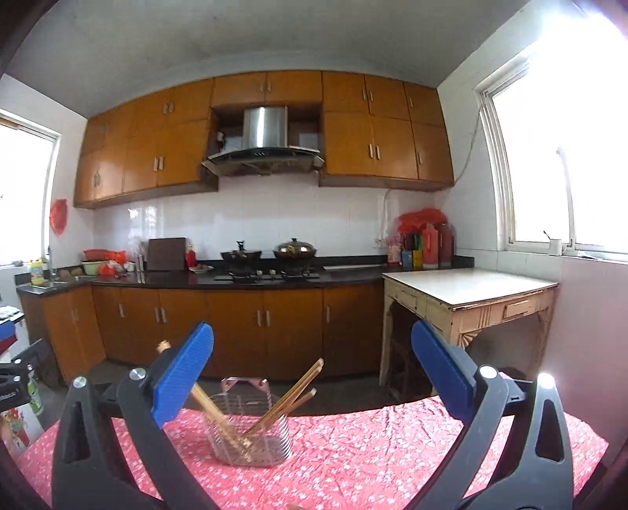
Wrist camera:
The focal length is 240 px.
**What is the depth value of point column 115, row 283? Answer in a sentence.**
Point column 115, row 283 is at a depth of 1.38m.

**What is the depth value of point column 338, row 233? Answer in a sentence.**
Point column 338, row 233 is at a depth of 2.05m.

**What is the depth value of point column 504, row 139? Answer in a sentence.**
Point column 504, row 139 is at a depth of 1.17m.

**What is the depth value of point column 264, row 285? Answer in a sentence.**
Point column 264, row 285 is at a depth of 1.46m.

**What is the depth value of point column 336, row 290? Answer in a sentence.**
Point column 336, row 290 is at a depth of 1.50m.

